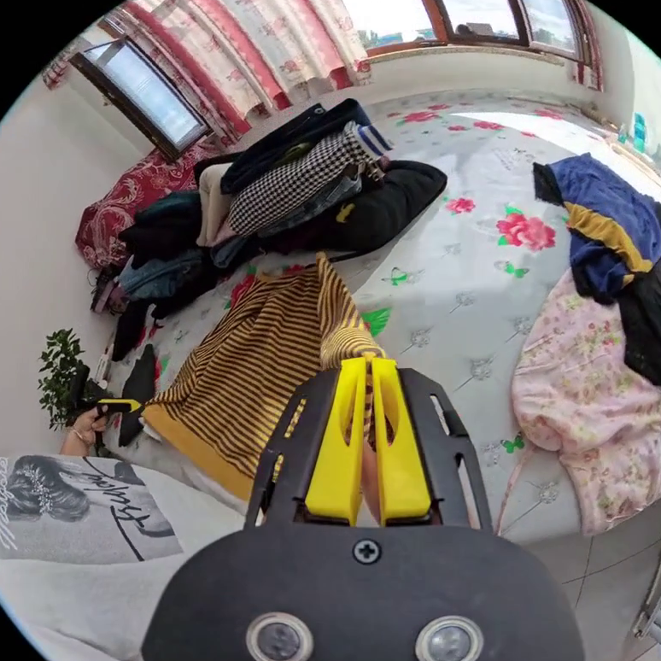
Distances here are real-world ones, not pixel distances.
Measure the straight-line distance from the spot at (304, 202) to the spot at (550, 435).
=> ~25.7 inches
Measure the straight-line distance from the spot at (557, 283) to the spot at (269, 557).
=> ~23.0 inches
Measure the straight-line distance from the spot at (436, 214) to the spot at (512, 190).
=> ~10.4 inches
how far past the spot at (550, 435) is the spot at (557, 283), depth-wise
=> ~4.7 inches
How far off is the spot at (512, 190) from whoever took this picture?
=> ~19.6 inches
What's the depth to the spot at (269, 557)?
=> ~1.5 inches
